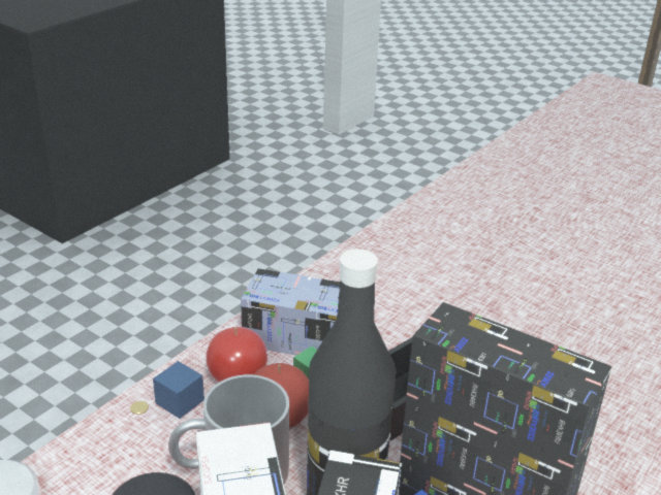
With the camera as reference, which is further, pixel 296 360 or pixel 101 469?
pixel 296 360

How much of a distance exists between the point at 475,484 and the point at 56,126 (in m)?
1.698

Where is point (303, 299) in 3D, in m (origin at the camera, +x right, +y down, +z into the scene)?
(-0.032, 0.062, 1.039)

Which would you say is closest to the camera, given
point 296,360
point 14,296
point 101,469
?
point 101,469

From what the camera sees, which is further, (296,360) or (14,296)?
(14,296)

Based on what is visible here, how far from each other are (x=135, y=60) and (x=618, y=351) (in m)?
1.634

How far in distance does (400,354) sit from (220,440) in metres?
0.344

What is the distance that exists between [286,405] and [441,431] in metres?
0.159

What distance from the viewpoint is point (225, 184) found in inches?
104.49

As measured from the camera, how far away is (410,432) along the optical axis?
0.811 meters

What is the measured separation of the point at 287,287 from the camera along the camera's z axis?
1.059m

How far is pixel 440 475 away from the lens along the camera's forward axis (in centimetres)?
81.5

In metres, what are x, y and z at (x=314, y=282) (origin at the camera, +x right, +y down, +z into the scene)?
(-0.020, 0.042, 1.069)

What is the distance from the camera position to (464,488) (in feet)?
2.642

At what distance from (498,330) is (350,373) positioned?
136mm

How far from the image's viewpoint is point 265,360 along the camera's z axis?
39.39 inches

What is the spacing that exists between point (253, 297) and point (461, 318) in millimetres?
336

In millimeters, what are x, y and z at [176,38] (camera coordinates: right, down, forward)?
(-424, -575, 2408)

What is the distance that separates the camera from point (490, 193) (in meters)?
1.415

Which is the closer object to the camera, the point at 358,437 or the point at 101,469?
the point at 358,437

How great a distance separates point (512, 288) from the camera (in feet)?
3.922

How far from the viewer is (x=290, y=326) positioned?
1040 mm

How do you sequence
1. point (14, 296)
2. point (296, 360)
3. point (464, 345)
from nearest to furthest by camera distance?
point (464, 345)
point (296, 360)
point (14, 296)
